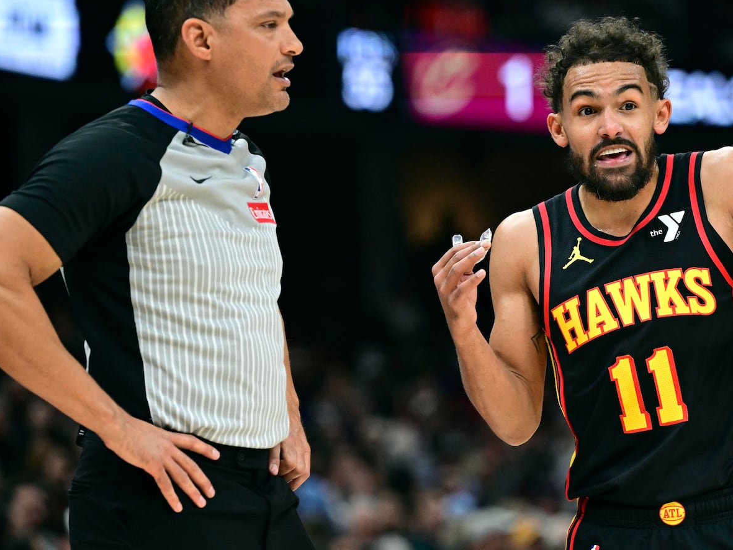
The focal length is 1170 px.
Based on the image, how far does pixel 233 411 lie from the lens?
9.72ft

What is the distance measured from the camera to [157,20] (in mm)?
3106

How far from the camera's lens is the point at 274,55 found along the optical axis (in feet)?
10.4

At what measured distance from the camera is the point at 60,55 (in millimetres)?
11516

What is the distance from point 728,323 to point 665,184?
1.67ft

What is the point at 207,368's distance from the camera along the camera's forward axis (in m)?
2.92

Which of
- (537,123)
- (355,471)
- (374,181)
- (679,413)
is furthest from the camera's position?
(374,181)

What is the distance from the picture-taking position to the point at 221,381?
116 inches

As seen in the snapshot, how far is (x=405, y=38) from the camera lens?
13.5 metres

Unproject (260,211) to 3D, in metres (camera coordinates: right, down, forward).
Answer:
(-0.29, -0.17, 3.19)

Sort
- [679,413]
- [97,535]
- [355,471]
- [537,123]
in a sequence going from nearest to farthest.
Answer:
1. [97,535]
2. [679,413]
3. [355,471]
4. [537,123]

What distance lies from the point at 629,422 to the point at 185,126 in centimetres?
160

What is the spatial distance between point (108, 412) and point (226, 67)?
970 mm

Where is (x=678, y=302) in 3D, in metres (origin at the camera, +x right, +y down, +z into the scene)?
(0.96, 0.08, 3.55)

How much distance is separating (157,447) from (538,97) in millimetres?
11801

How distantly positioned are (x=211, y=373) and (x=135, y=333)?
0.21 m

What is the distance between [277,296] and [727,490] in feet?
4.82

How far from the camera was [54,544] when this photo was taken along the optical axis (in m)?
7.86

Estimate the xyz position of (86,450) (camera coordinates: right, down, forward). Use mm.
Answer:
(-704, 441, 2973)

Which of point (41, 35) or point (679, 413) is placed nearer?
point (679, 413)

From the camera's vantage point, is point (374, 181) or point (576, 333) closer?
point (576, 333)

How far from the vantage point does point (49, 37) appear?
1146 centimetres
